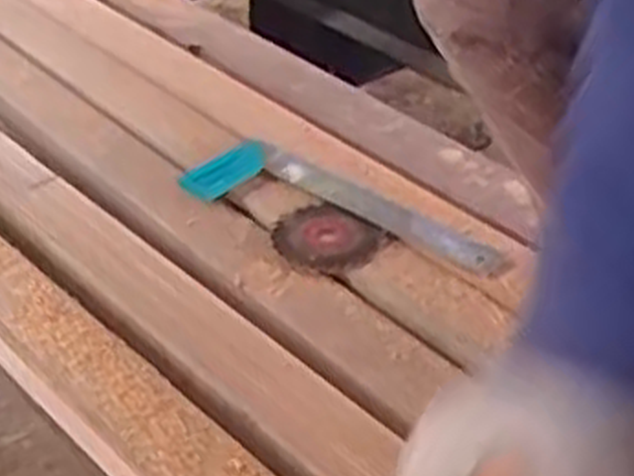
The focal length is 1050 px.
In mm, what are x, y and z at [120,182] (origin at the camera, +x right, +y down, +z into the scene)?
(-195, -55, 1038)

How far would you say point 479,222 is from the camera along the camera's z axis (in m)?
0.948

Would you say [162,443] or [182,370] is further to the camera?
[182,370]

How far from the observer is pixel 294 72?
1.374 m

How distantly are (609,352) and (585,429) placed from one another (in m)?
0.030

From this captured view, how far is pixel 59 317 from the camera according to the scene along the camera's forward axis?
84.5 cm

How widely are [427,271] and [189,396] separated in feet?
0.781

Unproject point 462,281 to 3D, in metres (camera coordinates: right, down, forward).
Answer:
(0.122, 0.037, 0.888)

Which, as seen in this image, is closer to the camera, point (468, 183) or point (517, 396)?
point (517, 396)

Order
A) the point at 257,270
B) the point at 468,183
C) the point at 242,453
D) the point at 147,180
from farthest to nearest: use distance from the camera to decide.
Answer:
the point at 468,183 → the point at 147,180 → the point at 257,270 → the point at 242,453

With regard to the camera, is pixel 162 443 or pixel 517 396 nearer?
pixel 517 396

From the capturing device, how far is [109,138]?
111.5 centimetres

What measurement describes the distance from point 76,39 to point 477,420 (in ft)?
3.559

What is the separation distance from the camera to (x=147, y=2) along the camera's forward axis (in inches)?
61.38

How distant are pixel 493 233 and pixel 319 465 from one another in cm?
29.4

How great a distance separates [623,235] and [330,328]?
46.4cm

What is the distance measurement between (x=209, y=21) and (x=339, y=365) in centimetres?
81.1

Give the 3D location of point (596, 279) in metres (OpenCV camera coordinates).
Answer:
(0.105, 0.016, 0.403)

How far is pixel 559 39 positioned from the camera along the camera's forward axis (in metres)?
0.508

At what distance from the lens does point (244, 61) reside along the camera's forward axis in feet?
4.570

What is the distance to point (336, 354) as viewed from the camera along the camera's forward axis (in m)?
0.828

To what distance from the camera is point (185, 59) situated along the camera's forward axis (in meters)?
1.364

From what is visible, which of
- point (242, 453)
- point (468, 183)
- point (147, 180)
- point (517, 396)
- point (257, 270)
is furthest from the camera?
point (468, 183)
